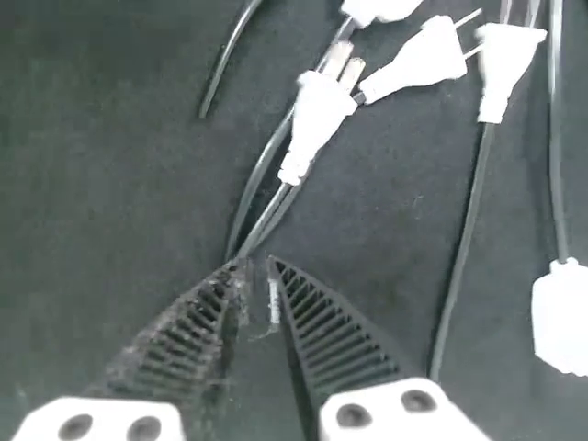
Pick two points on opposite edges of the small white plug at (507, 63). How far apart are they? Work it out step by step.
Real span ≈ 3.9 cm
Endpoints: (501, 121), (512, 25)
Span in pixels = √((512 - 501)² + (121 - 25)²) = 97 px
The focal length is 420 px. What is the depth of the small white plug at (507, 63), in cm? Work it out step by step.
Distance from the camera = focal length × real span / span in pixels = 420 × 3.9 / 97 = 16.9 cm
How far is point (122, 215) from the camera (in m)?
0.155
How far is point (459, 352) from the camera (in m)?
0.212
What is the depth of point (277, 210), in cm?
17.0
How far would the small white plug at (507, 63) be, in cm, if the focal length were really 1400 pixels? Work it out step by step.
Distance from the camera = focal length × real span / span in pixels = 1400 × 3.9 / 97 = 56.3 cm
